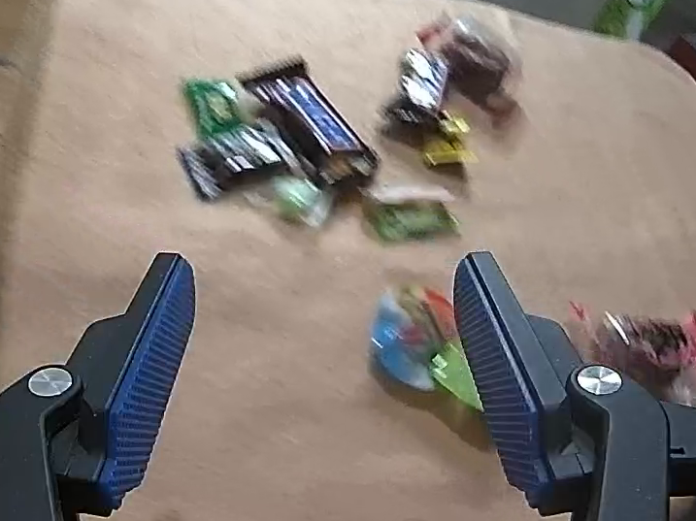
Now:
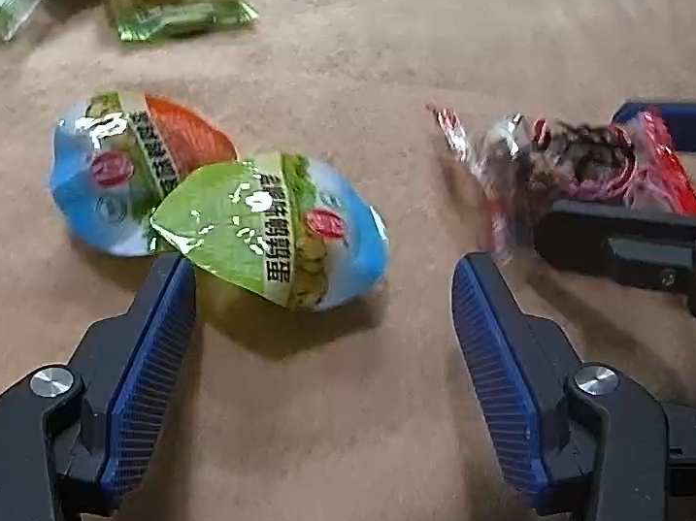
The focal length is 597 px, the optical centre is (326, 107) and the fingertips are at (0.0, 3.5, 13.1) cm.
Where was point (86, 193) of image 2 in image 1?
[398, 348]
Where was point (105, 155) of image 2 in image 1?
[411, 327]
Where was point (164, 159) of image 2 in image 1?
[439, 330]
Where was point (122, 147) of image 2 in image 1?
[420, 323]
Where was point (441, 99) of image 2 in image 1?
[574, 296]
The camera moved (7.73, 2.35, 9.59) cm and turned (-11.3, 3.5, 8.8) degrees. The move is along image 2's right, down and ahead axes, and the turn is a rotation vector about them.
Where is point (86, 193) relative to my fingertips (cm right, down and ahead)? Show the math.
In image 1: (398, 348)
Lens distortion: too large to triangulate
Estimated depth ≈ 12.3 cm
Right of the camera ≈ -5.3 cm
Down from the camera ≈ 1.9 cm
From the fingertips = (right, down, depth) - fingertips = (-5.3, 1.9, 12.3) - (0.0, 3.5, 13.1) = (-5.3, -1.6, -0.8) cm
Would closing now pinch that exact spot? no
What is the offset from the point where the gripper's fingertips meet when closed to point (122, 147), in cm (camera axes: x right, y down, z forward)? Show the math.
In image 1: (420, 323)
Lens distortion: small
Corrected for the turn = (420, 323) rotated by (11.3, -3.5, -8.8) degrees = (401, 183)
Parallax in x = 401 - 122 = 279 px
Pixels from centre = 401 - 326 = 75 px
Depth = (focal length × move right - pixels from centre × move ahead) / parallax = (597 × 7.73 - 75 × 9.59) / 279 = (4614.81 - 719.25) / 279 = 3895.56 / 279 = 14.0 cm
Right of the camera ≈ -5.0 cm
Down from the camera ≈ 1.0 cm
From the fingertips = (right, down, depth) - fingertips = (-5.0, 1.0, 14.0) - (0.0, 3.5, 13.1) = (-5.0, -2.5, 0.9) cm
Would closing now pinch that exact spot? no
